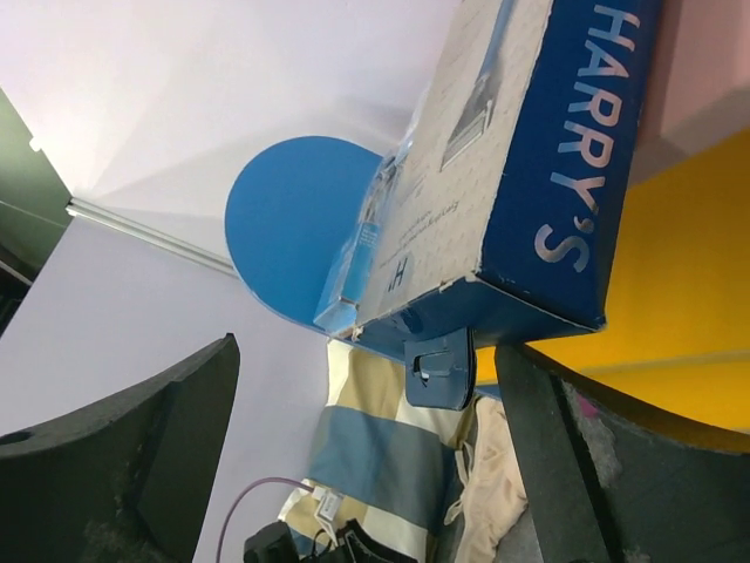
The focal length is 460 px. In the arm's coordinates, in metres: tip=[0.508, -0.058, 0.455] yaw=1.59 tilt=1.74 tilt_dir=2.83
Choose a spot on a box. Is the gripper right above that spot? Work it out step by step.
Box: at (498, 235)
Going straight down, the gripper lands at: (434, 375)
Error right in the picture ≈ 0.058 m
Error up in the picture ≈ -0.026 m, after correcting for the viewing angle (in raw pixels, the point is above the landing spot)
Picture right, in the arm's axes = (cos(yaw), sin(yaw)) = (cos(1.59), sin(1.59)) = (-0.019, 1.000)
Picture up, in the arm's axes = (-sin(yaw), cos(yaw)) = (-1.000, -0.019)
Move = error right × picture right + error up × picture up = 0.058 × (-0.019, 1.000) + (-0.026) × (-1.000, -0.019) = (0.025, 0.058) m
Goal = tip + move = (0.508, -0.058) + (0.025, 0.058) = (0.533, 0.000) m
Length of the move = √(0.025² + 0.058²) = 0.063 m
Lined up (within 0.02 m)? 0.063 ≥ 0.02, so no
